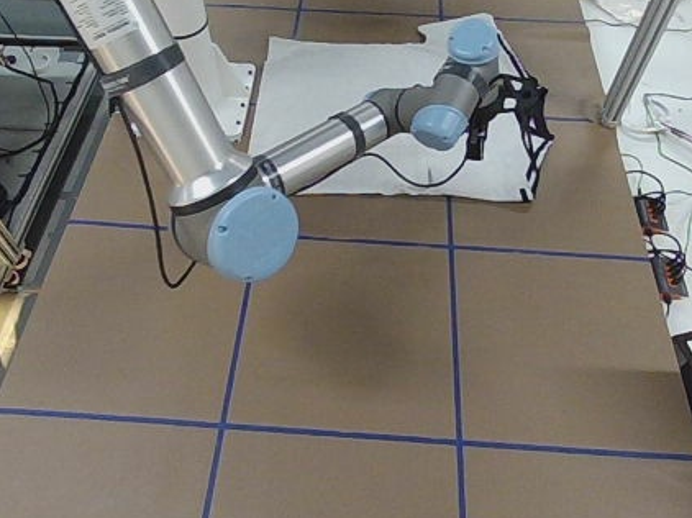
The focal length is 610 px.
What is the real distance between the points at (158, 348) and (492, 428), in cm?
60.7
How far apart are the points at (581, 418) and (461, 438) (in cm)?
21.1
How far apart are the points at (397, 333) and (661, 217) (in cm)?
72.2
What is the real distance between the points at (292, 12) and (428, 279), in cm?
94.2
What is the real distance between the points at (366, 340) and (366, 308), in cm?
6.6
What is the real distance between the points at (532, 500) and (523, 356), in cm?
25.0
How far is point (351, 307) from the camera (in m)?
1.153
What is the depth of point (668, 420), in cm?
102.8
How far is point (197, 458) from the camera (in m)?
0.990
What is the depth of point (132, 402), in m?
1.044
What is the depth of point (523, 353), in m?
1.099
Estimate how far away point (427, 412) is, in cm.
103.5
